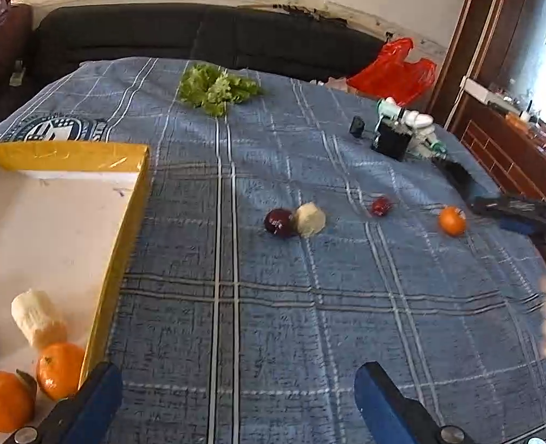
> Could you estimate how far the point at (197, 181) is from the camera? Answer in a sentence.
From where the picture was taken, the point at (197, 181) is about 34.9 centimetres away.
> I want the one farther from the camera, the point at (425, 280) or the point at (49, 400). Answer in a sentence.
Comparing how far the point at (425, 280) and the point at (49, 400) are from the camera, the farther is the point at (425, 280).
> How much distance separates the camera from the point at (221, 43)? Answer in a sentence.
Looking through the camera, the point at (221, 43) is about 136.2 centimetres away.
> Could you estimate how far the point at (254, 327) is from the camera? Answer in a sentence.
The z-distance from the camera to the point at (254, 327) is 22.7 centimetres.
